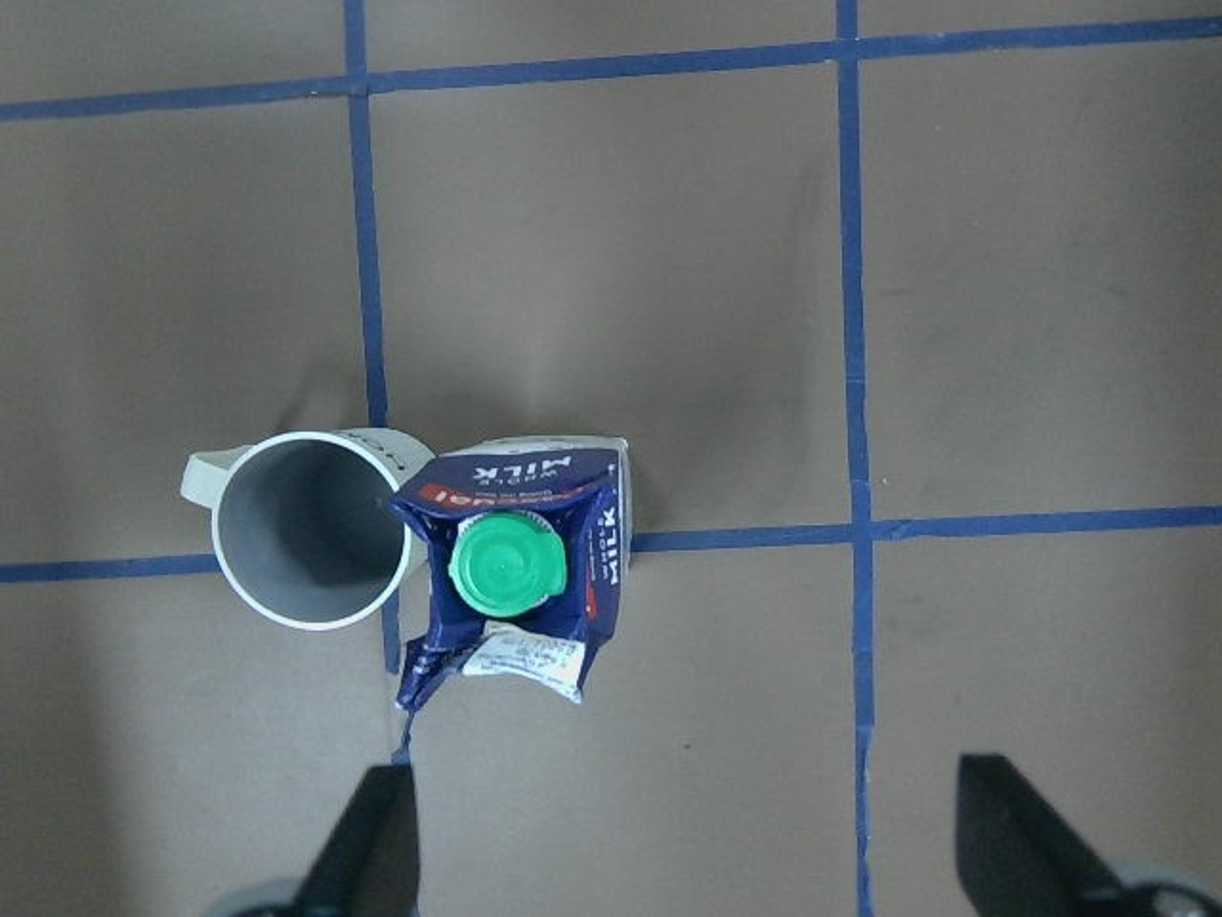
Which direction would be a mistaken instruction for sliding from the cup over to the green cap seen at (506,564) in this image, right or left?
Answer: left
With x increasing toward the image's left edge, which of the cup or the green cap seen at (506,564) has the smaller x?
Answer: the green cap
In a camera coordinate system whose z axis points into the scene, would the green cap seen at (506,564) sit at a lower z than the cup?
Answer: yes
